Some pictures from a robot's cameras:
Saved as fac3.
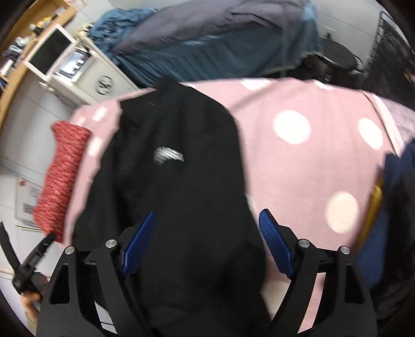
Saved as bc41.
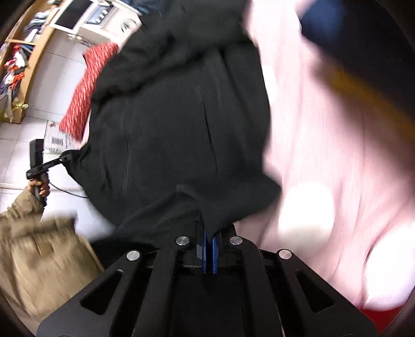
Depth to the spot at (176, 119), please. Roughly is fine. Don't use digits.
Twenty-three centimetres.

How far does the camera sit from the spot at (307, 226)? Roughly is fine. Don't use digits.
Seventeen centimetres.

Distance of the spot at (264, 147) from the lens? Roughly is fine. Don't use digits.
Twenty centimetres.

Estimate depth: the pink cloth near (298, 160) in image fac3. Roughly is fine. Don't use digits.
Twenty-four centimetres.

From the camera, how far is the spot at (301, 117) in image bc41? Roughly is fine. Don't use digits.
Eighteen centimetres.

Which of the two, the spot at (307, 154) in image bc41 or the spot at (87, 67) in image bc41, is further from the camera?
The spot at (87, 67) in image bc41.

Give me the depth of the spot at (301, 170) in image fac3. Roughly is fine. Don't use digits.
Twenty-three centimetres.

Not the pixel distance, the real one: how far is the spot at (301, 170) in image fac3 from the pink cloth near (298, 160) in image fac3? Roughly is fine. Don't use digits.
Two centimetres.

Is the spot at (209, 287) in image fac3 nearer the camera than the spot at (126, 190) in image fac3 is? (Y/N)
Y.

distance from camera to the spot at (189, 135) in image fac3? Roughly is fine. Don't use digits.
Twenty-eight centimetres.

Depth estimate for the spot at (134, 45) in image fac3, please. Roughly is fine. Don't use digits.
Eighty centimetres.

